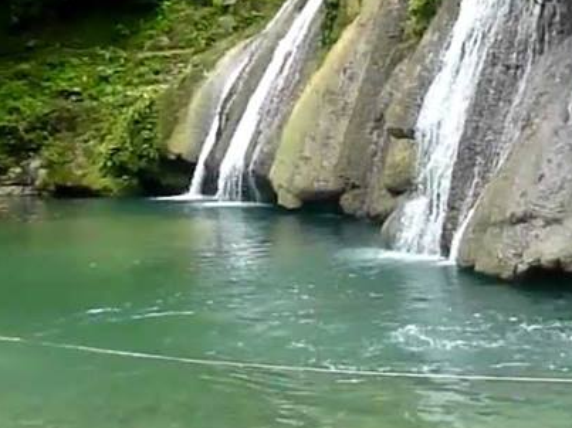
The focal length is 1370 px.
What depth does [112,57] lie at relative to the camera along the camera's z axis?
20788 mm

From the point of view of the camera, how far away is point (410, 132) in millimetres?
13372

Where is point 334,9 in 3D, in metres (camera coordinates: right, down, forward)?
(0.59, -2.52, 16.76)

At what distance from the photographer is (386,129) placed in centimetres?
1408

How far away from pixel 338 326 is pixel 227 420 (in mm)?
2254

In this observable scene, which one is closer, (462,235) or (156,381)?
(156,381)

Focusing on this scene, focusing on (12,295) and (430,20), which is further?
(430,20)

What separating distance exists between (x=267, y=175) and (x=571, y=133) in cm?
607

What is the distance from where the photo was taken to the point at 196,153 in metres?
17.9

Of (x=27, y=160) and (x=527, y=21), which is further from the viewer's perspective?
(x=27, y=160)

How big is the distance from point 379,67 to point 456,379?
8.30 meters

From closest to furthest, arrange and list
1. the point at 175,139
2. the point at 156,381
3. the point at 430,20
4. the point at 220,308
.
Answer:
the point at 156,381 < the point at 220,308 < the point at 430,20 < the point at 175,139

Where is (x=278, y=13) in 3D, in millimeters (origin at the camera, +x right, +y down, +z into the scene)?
(-99, -2781, 18964)

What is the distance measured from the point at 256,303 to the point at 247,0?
12133 mm

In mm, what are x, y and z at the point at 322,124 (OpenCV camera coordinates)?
(410, -1001, 15217)

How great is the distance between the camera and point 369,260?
1169cm

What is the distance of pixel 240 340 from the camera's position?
8553mm

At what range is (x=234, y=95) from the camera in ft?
58.1

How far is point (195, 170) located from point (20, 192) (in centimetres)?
255

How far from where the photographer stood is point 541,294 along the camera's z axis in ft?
31.6

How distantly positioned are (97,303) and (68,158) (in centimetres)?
918

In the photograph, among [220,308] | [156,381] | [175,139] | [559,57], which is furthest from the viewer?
[175,139]

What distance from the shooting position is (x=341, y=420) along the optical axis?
21.5ft
